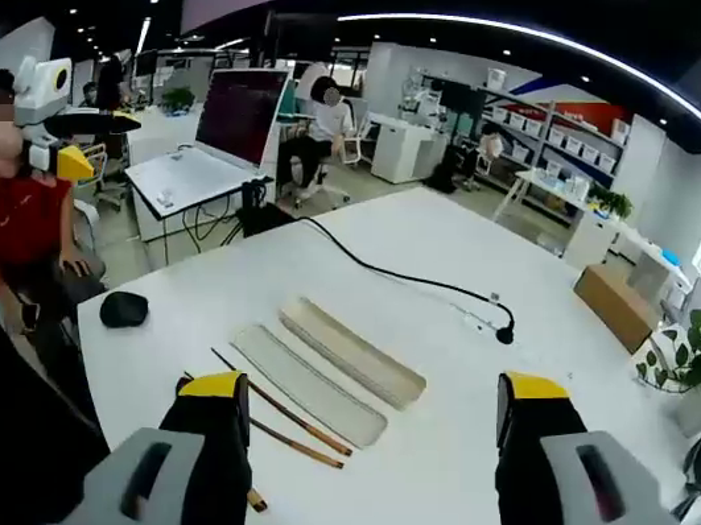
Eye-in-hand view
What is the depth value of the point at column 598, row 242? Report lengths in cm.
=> The estimated depth of the point at column 598, row 242 from the camera is 184.7 centimetres.
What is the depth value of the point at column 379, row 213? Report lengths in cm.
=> The estimated depth of the point at column 379, row 213 from the camera is 81.5 centimetres.
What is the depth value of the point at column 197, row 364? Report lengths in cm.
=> The estimated depth of the point at column 197, row 364 from the camera is 32.5 centimetres.
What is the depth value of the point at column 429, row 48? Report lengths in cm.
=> The estimated depth of the point at column 429, row 48 from the camera is 461.8 centimetres.
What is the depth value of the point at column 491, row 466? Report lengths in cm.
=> The estimated depth of the point at column 491, row 466 from the camera is 25.4 centimetres.
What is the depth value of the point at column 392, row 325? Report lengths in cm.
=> The estimated depth of the point at column 392, row 325 from the camera is 45.4 centimetres.
